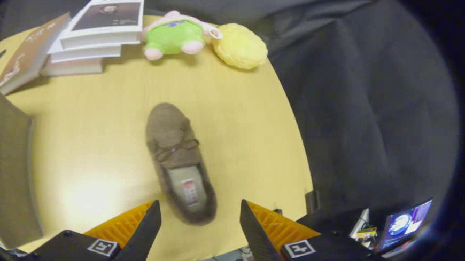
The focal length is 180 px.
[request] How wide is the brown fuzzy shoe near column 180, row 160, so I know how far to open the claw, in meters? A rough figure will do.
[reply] 0.07 meters
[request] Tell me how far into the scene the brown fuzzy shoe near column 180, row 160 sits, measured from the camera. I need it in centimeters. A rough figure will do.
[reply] 24 centimeters
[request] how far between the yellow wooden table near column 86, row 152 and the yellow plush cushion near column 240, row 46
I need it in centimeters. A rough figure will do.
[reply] 47 centimeters
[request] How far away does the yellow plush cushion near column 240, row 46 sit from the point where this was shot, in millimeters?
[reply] 410 millimeters
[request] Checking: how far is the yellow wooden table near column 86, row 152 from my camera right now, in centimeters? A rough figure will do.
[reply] 26 centimeters
